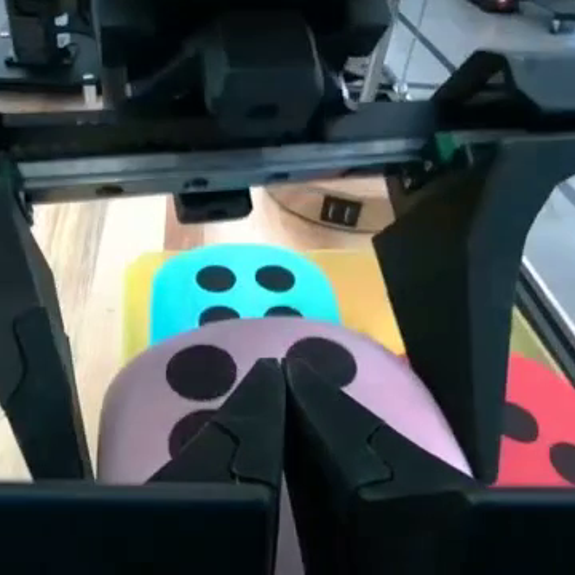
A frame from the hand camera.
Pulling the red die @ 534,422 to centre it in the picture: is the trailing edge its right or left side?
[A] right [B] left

[A] right

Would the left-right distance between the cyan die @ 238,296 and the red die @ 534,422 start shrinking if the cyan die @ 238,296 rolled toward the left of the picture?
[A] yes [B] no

[B] no

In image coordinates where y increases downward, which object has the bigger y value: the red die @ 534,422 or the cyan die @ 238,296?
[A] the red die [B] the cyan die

[A] the red die

